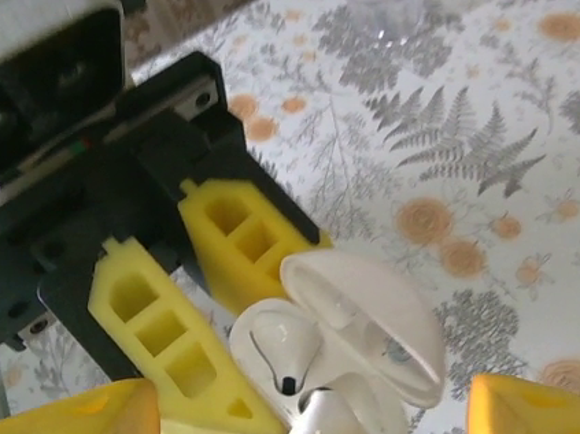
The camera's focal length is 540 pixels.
The charging case near <380, 353> is fixed in place; which horizontal direction should the white earbud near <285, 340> be shifted to reach it?
(A) right
(B) left
Answer:
A
In camera-relative terms, what left/right, up/down and forward/back movement carries the lid near <359, 299> to the position of the charging case near <380, 353>?
Answer:
0.5 centimetres right, then 1.3 centimetres down, then 0.4 centimetres forward
Does a forward translation of 1 centimetre leave the gripper's fingertips short of the point level with the white earbud?
(A) No
(B) Yes
Answer:
B
